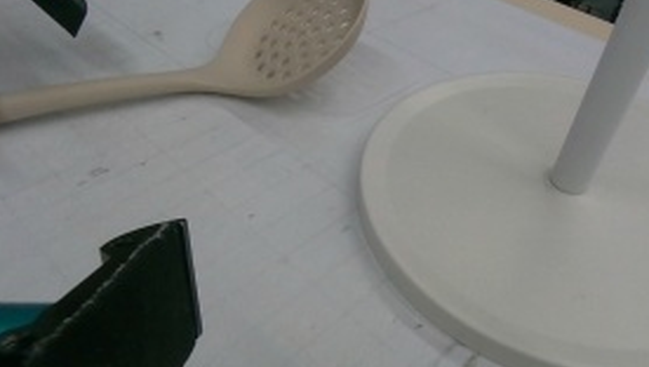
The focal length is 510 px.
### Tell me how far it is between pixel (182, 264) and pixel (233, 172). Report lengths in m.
approx. 0.18 m

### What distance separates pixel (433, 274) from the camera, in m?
approx. 0.20 m

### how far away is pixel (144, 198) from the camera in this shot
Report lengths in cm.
approx. 25 cm

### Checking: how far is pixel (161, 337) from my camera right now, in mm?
approx. 83 mm

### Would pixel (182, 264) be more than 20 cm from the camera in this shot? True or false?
false

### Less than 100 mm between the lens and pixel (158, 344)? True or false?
true

